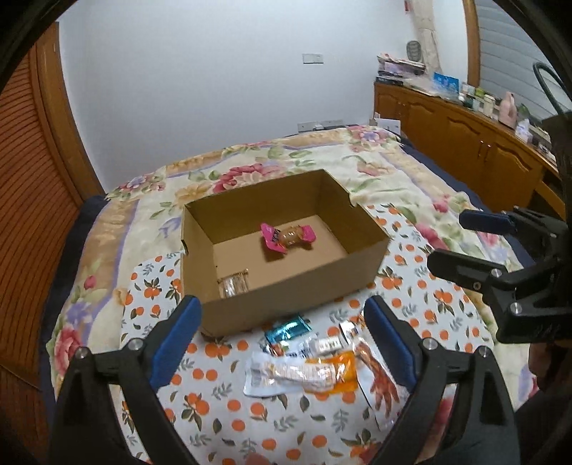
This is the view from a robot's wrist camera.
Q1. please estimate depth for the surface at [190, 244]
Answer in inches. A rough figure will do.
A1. 14 in

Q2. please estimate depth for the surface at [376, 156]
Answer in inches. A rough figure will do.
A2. 33 in

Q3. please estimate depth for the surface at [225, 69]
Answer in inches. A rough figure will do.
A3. 48 in

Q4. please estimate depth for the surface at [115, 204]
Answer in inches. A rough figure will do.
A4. 27 in

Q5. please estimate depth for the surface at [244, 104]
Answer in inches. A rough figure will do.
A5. 57 in

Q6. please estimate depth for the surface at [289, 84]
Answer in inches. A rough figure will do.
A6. 56 in

